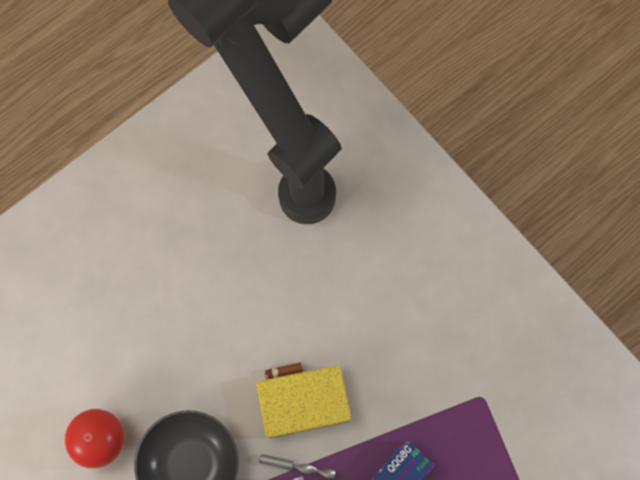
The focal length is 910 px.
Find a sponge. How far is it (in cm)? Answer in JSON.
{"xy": [303, 401], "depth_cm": 117.0}
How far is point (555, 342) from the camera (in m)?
1.22
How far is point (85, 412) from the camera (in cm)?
114.9
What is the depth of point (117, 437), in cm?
114.1
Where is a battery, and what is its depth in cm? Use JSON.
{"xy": [283, 371], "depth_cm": 119.8}
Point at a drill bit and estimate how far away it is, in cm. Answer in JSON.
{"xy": [291, 465], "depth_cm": 117.0}
